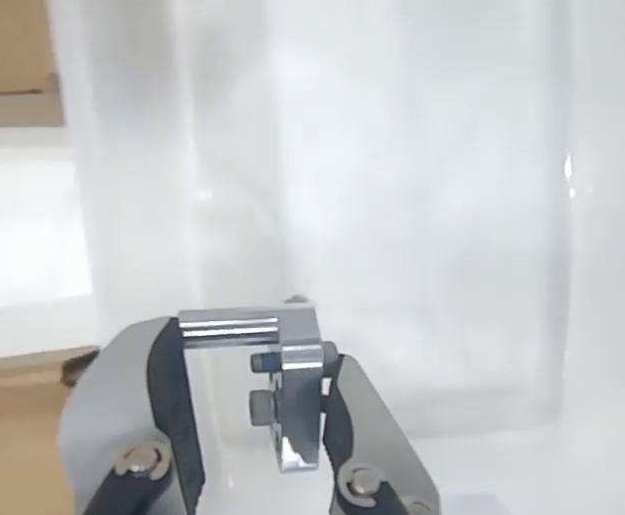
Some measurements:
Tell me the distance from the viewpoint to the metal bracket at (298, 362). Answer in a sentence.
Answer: From the lens, the metal bracket at (298, 362) is about 125 mm away.
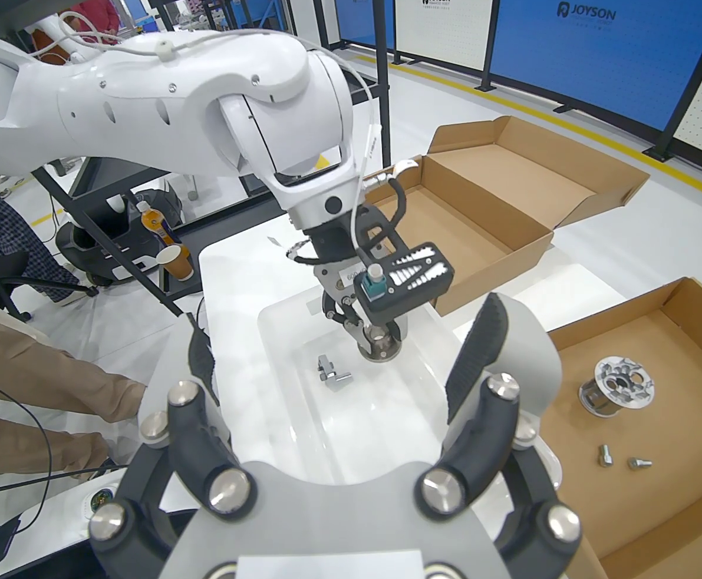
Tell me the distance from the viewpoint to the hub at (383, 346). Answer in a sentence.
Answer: From the lens, the hub at (383, 346) is about 357 mm away.
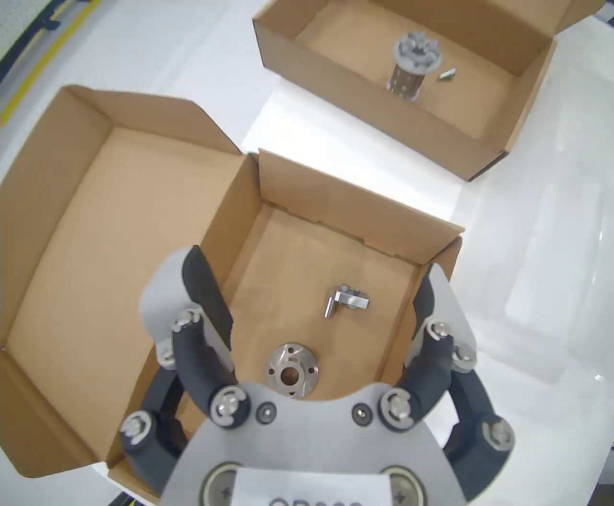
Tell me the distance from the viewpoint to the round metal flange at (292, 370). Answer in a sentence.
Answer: From the lens, the round metal flange at (292, 370) is about 247 mm away.
